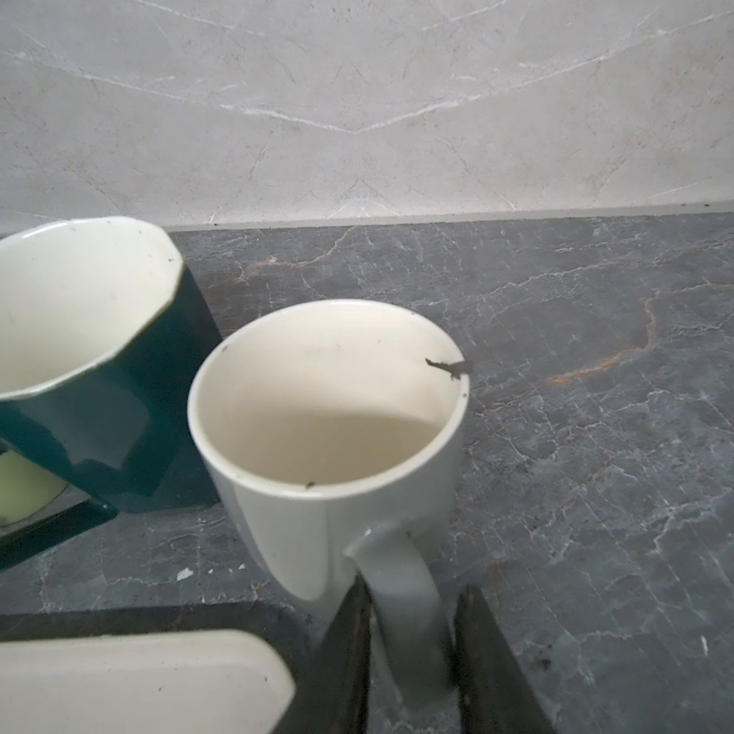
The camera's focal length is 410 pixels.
**Question:** What is the fingertip distance to the mug at pixel (58, 340)?
Options: 10.8cm | 16.5cm
**Answer:** 16.5cm

